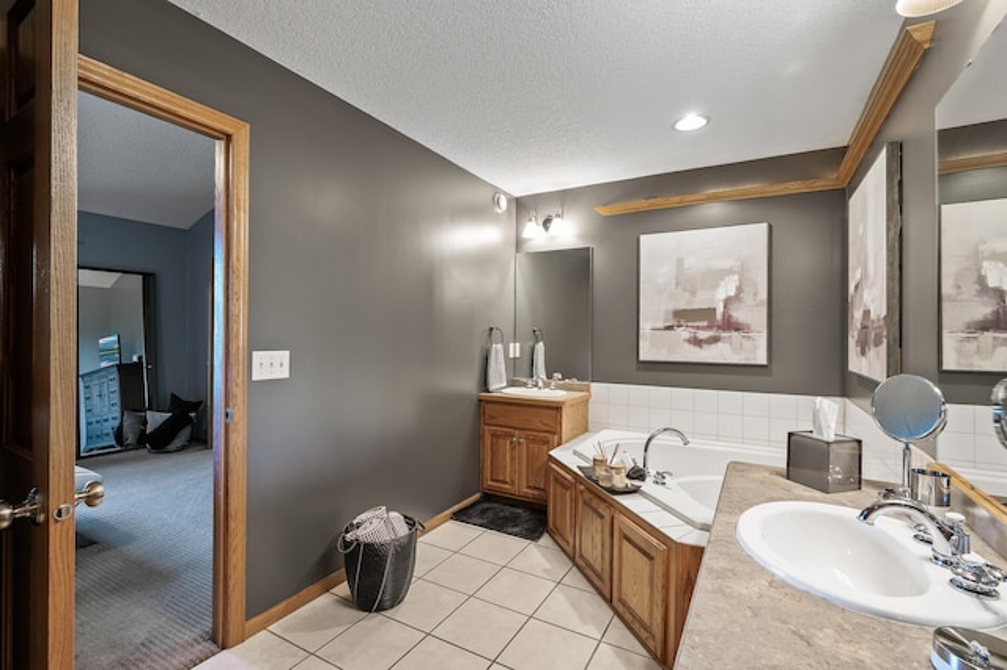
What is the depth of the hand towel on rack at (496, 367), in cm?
367.6
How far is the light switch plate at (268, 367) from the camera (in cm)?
204.7
